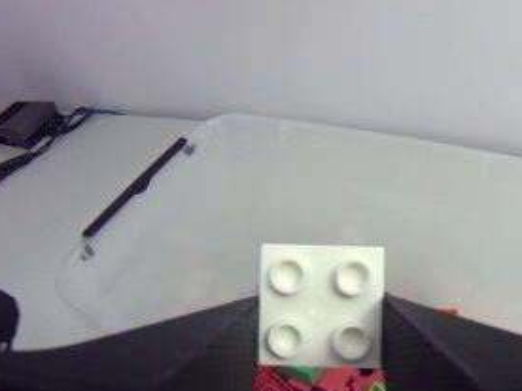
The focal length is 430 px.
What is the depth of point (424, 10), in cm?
44.2
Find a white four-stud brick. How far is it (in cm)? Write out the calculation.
Location: (326, 323)
Edge pixels: (322, 246), (322, 367)
Size in pixels = 367 − 246 = 121 px
Actual size ≈ 3.1 cm
Depth = focal length × actual size ÷ size in pixels = 430 × 3.1 ÷ 121 = 11.0 cm
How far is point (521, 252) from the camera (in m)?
0.256
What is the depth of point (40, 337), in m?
0.407
